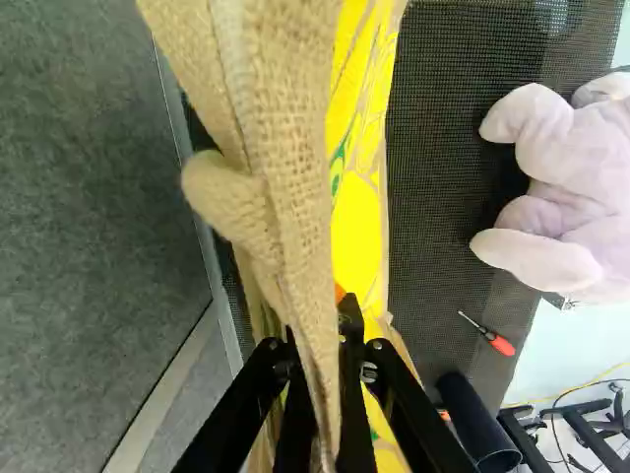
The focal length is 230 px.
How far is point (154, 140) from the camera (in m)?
0.280
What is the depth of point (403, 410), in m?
0.095
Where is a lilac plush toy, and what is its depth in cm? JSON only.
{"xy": [561, 236], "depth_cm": 29.6}
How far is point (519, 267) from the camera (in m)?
0.314
